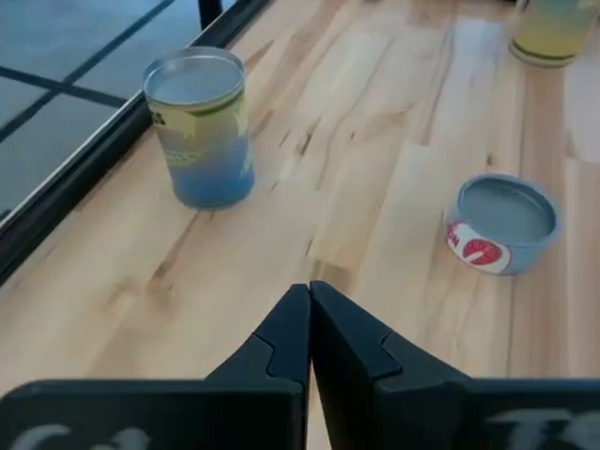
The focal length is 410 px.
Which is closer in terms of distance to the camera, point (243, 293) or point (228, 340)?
point (228, 340)

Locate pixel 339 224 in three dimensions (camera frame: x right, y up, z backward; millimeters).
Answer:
(29, 0, -311)

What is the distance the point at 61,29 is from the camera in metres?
2.172

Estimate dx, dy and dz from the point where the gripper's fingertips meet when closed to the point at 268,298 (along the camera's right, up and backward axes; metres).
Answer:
(-0.023, -0.029, -0.161)

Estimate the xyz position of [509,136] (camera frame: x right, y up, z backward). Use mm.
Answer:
(187, 79, -378)

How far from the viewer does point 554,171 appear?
1.149 ft

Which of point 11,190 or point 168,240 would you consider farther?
point 11,190

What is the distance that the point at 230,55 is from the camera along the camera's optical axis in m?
0.276

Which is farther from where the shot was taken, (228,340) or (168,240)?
(168,240)

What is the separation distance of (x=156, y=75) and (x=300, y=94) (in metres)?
0.180

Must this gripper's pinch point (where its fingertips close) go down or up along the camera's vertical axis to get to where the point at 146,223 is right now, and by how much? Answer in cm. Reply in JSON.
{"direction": "up", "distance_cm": 2.2}

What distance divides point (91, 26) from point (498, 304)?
2.599 m

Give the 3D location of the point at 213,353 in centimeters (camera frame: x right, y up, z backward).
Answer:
(-5.4, -7.9, -24.6)

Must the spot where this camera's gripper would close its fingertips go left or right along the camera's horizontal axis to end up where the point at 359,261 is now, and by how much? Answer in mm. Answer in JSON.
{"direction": "right", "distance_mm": 40}

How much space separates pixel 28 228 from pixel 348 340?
29.9 centimetres

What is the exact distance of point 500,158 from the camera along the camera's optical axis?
0.360 meters

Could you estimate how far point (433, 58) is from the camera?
1.502ft

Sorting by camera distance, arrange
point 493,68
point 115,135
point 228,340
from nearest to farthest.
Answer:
point 228,340 → point 115,135 → point 493,68

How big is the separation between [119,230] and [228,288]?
0.102 metres

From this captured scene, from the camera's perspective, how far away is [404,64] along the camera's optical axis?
0.449 meters

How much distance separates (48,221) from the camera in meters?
0.298

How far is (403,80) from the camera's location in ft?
1.411

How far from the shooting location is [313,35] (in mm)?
486

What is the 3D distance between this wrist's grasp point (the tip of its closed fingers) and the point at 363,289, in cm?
17.3

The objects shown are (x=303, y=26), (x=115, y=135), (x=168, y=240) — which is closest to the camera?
(x=168, y=240)

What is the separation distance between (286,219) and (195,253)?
2.89 inches

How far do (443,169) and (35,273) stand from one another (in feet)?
1.078
